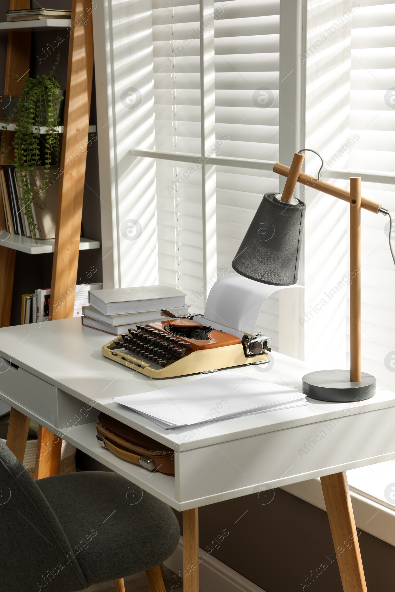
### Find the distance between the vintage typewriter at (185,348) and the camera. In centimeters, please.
roughly 200.1 centimeters

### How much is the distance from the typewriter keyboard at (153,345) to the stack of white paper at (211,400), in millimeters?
roughly 280 millimeters

